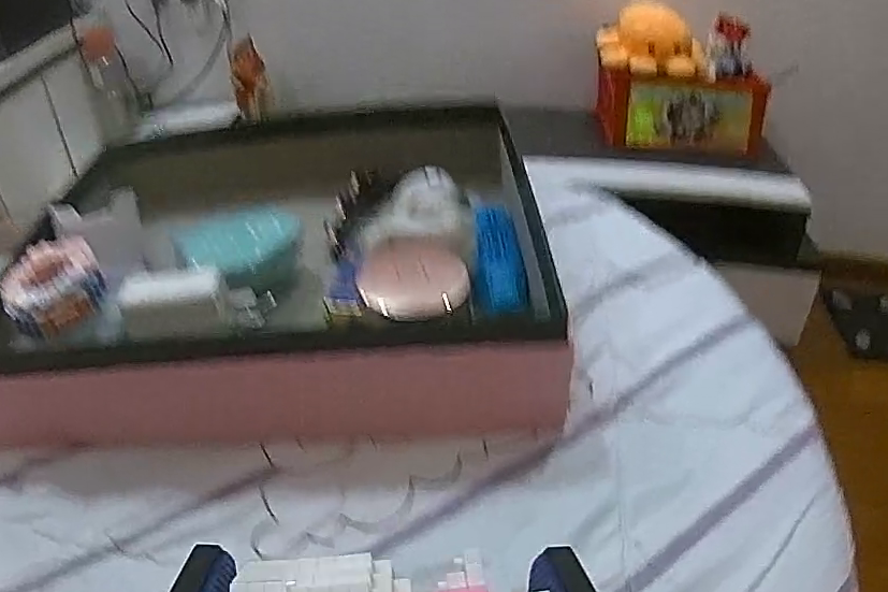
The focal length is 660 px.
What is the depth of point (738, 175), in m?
1.05
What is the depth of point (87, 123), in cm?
128.6
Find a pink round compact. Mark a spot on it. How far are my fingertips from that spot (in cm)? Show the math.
Where the fingertips would meet: pixel (384, 579), depth ≈ 12.9 cm
Pink round compact: pixel (405, 278), depth ≈ 26.3 cm
Ahead = object depth − fingertip depth = 26.3 − 12.9 = 13.4 cm
Right of the fingertips ≈ 1.0 cm
Down from the fingertips ≈ -8.4 cm
Straight-line distance = √(ahead² + right² + down²) = √(13.4² + 1.0² + (-8.4)²) = 15.8 cm
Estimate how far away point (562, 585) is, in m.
0.10
